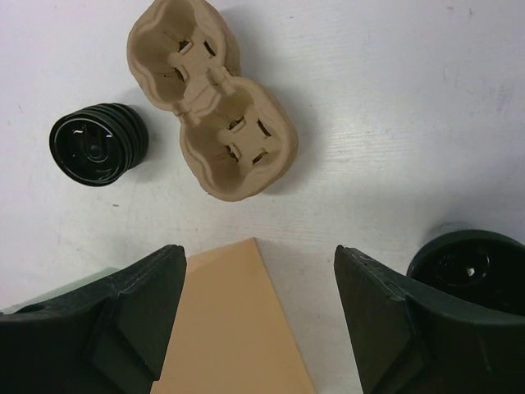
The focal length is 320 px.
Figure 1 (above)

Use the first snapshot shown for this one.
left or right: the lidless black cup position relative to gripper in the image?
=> left
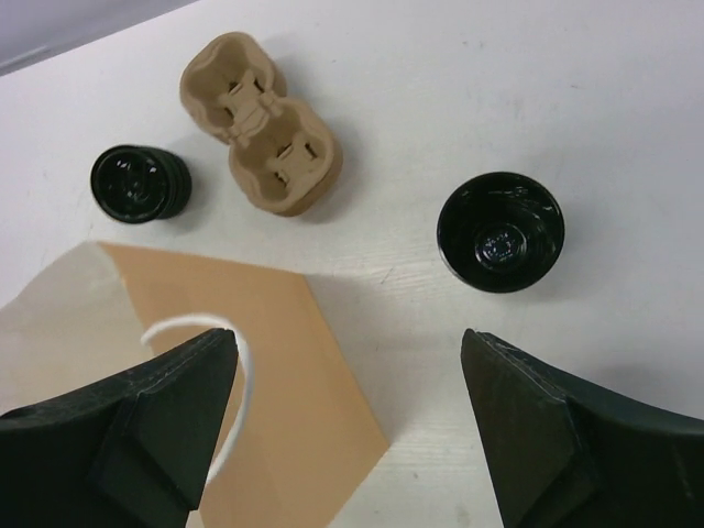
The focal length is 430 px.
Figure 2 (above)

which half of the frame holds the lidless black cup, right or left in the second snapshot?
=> right
